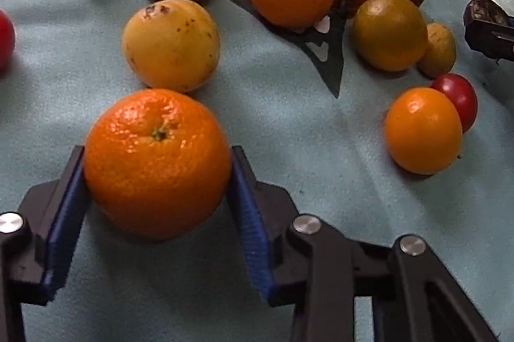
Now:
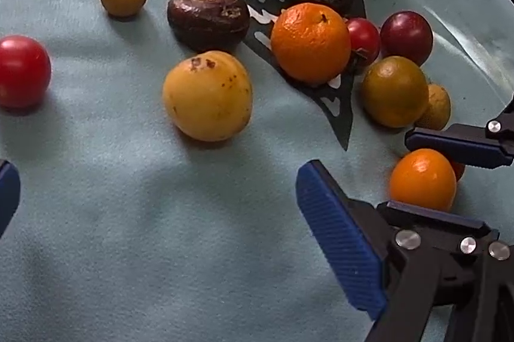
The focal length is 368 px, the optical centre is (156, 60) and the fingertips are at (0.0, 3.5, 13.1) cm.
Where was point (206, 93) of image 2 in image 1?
[161, 40]
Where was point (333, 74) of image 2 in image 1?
[318, 16]
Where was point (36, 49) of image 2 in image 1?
out of view
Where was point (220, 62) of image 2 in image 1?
[177, 7]
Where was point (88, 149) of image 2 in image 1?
[53, 109]
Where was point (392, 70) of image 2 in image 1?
[382, 7]
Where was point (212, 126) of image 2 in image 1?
[172, 75]
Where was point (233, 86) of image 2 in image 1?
[190, 30]
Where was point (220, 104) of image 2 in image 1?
[177, 49]
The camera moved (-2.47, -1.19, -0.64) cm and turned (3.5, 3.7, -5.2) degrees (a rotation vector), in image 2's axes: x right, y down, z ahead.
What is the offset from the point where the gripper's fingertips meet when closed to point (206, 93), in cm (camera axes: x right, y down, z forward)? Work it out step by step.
Same point in image 1: (161, 40)
Lens distortion: small
With the camera's turn undone = (161, 40) rotated by (-3.5, -3.7, 5.2) degrees = (138, 62)
Shift in x = 138 - 206 = -68 px
Pixels from centre = 138 - 156 = -18 px
Depth = (focal length * move right - pixels from centre * move ahead) / shift = (368 * (-2.47) - (-18) * (-0.64)) / (-68) = (-908.96 - 11.52) / (-68) = -920.48 / (-68) = 13.5 cm
Right of the camera = (x - centre x) * depth / focal length = (206 - 156) * 13.5 / 368 = 1.8 cm
Down from the camera = (y - centre y) * depth / focal length = (93 - 60) * 13.5 / 368 = 1.2 cm
From the fingertips = (right, down, depth) - fingertips = (1.8, 1.2, 13.5) - (0.0, 3.5, 13.1) = (1.8, -2.3, 0.4) cm
Would the fingertips close on that exact spot? no
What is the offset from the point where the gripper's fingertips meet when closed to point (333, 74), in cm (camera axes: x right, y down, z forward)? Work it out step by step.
Same point in image 1: (318, 16)
Lens distortion: too large to triangulate
Estimated depth ≈ 17.5 cm
Right of the camera ≈ 9.2 cm
Down from the camera ≈ 0.7 cm
From the fingertips = (right, down, depth) - fingertips = (9.2, 0.7, 17.5) - (0.0, 3.5, 13.1) = (9.2, -2.8, 4.4) cm
Would the fingertips close on that exact spot? no
